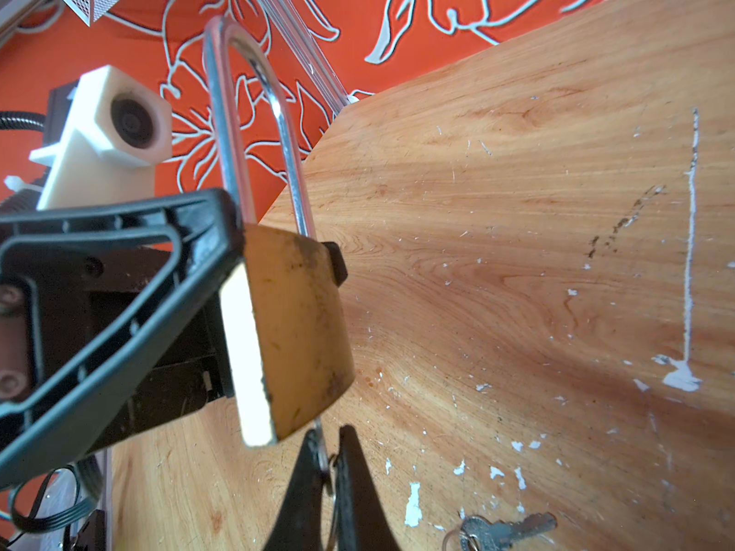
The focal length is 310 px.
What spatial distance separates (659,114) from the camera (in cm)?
24.0

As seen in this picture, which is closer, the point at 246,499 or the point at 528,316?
the point at 528,316

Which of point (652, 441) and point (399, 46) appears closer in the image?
point (652, 441)

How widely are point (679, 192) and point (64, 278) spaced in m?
0.299

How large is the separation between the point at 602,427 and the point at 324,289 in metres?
0.153

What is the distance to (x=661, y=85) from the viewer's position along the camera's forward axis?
25.2 centimetres

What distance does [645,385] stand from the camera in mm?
164

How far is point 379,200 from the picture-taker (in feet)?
1.254

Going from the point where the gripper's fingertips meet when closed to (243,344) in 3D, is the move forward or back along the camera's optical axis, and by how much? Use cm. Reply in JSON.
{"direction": "back", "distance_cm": 2.7}

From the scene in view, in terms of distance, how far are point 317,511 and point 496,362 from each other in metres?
0.165

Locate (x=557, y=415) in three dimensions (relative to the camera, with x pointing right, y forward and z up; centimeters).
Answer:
(9.5, 17.4, -6.7)

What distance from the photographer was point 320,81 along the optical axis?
2.179 ft

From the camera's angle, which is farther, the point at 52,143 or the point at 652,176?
the point at 652,176

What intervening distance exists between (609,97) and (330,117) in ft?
1.838

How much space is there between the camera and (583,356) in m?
0.182

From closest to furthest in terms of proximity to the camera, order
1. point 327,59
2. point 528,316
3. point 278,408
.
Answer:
point 278,408
point 528,316
point 327,59

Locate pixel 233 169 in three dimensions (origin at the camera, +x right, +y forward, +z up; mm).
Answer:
(-33, 72, 24)

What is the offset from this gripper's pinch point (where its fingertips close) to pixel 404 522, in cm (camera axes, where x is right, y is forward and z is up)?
(3.3, 8.6, -8.1)

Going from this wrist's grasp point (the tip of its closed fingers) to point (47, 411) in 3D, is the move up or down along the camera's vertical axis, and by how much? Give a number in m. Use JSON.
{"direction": "up", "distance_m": 0.017}

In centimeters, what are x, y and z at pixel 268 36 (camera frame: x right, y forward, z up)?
(-19.9, 58.4, 44.9)

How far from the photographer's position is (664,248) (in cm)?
19.1

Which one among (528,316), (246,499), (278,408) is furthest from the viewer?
(246,499)

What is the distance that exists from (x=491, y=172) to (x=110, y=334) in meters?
0.310

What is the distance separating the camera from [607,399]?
168mm

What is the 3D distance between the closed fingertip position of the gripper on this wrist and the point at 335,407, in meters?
0.161

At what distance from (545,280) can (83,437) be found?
238mm

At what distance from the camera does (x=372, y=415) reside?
0.228 metres
